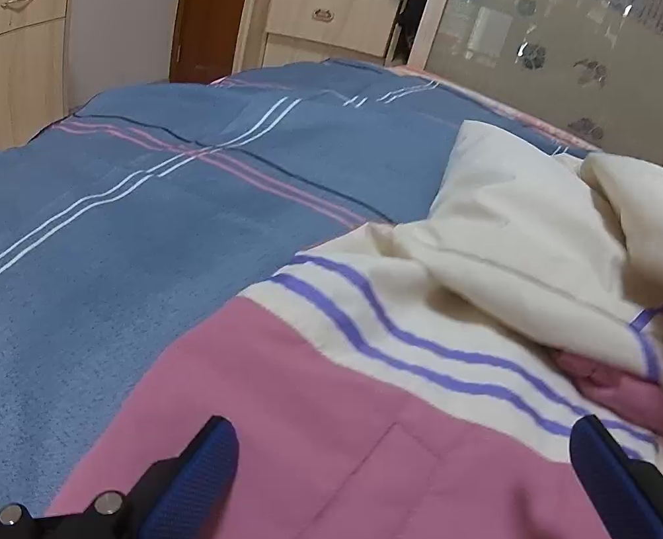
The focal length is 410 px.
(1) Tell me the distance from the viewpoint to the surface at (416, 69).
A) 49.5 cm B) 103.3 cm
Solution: B
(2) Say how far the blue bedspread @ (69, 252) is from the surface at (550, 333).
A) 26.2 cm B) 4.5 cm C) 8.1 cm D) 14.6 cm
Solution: A
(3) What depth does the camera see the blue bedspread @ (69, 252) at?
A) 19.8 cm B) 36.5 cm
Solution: A
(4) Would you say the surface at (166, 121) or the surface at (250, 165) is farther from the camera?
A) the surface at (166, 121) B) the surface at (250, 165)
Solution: A
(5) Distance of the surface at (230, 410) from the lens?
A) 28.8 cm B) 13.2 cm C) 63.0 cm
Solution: B
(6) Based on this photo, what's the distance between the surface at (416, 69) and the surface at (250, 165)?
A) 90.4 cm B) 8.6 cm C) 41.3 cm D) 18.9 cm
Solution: A
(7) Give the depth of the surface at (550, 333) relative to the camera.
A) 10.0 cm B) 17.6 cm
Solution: B
